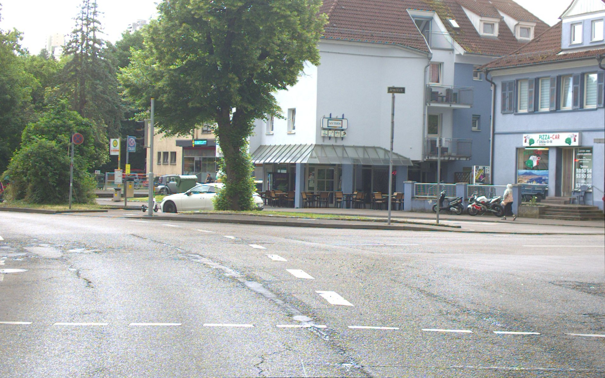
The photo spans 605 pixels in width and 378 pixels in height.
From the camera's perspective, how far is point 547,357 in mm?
9233

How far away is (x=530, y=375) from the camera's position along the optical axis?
838 centimetres

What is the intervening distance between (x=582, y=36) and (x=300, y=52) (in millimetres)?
20993

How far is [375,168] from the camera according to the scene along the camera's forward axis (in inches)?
2371

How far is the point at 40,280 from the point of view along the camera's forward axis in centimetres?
1458

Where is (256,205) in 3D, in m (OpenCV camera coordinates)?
(-1.60, 0.72, 38.97)

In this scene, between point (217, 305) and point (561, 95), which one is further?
point (561, 95)

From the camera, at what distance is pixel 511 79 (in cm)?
5417

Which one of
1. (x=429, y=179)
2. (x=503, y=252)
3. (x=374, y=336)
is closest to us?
(x=374, y=336)

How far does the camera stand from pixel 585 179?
49583mm

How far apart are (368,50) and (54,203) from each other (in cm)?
2108

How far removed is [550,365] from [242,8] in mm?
25545

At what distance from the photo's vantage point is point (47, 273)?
1564cm

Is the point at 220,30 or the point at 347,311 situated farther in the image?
the point at 220,30

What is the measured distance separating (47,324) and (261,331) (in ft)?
6.82

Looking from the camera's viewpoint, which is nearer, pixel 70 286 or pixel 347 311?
pixel 347 311

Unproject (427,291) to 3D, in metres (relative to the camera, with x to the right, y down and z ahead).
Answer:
(1.70, 1.41, 14.39)

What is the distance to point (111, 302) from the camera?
40.4 ft

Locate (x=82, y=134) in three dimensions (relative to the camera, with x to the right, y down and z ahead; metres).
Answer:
(-9.00, -2.10, 44.56)

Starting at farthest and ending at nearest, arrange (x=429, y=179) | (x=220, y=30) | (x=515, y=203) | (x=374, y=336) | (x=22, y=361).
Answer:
(x=429, y=179) > (x=515, y=203) > (x=220, y=30) > (x=374, y=336) > (x=22, y=361)

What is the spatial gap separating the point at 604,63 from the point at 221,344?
4185 cm

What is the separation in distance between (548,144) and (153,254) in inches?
1388

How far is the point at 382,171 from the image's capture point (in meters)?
60.0
